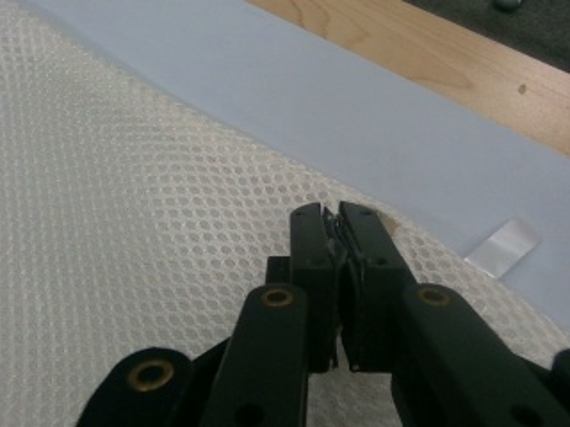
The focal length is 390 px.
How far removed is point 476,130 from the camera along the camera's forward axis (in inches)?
5.49

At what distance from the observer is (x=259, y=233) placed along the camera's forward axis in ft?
0.34

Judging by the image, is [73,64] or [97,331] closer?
[97,331]

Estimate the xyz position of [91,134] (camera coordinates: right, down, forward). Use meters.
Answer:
(-0.070, -0.029, 0.141)

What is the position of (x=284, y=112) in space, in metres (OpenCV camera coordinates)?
(0.000, -0.038, 0.145)

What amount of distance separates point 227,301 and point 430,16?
0.563ft

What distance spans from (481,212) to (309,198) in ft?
0.20

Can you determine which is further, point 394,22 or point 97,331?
point 394,22

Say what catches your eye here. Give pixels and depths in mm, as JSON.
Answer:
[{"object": "small white tag", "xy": [504, 244], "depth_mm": 121}]

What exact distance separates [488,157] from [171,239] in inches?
4.42

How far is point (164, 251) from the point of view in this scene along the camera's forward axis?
12.1 centimetres

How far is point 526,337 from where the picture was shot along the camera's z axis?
0.09 metres

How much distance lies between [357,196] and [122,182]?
0.260ft

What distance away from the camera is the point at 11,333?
0.374ft

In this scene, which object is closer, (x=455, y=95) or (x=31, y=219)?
(x=31, y=219)

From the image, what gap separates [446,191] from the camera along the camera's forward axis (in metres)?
0.13

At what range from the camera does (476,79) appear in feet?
0.56

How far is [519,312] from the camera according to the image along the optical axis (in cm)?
8.8
